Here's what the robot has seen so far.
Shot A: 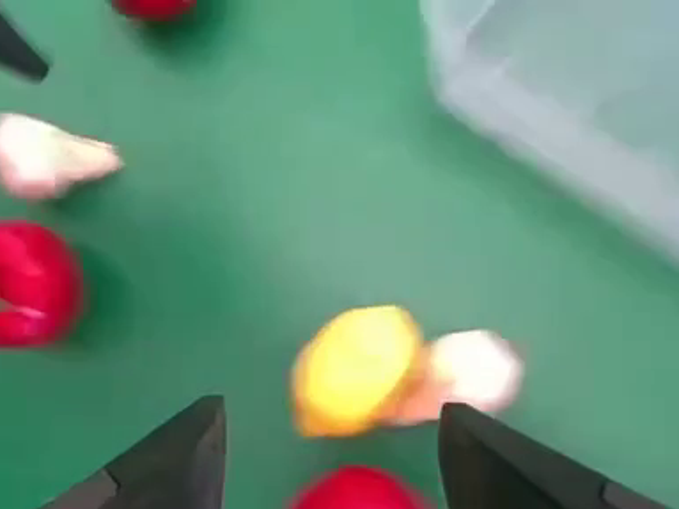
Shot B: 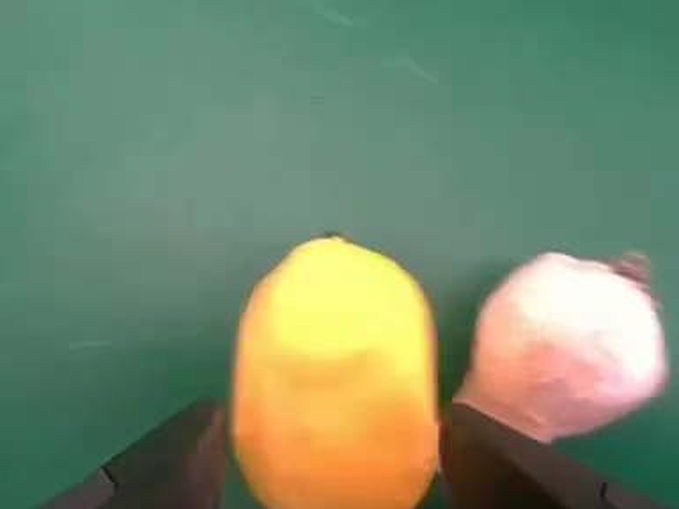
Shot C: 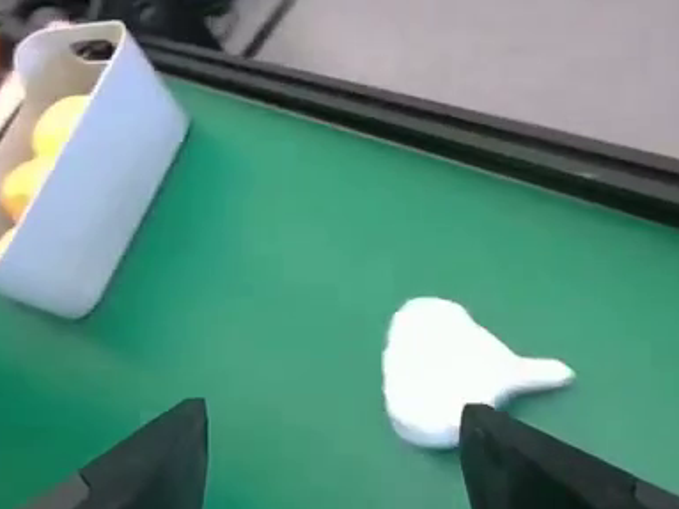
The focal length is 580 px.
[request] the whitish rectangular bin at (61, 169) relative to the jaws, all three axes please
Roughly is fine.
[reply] 0.15 m left, 0.02 m up and 0.26 m forward
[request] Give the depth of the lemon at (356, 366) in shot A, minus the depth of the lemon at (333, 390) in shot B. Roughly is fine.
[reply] 0.14 m
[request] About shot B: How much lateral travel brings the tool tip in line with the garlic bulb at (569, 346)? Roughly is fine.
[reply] 0.05 m right
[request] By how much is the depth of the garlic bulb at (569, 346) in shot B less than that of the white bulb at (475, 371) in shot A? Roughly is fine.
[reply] 0.13 m
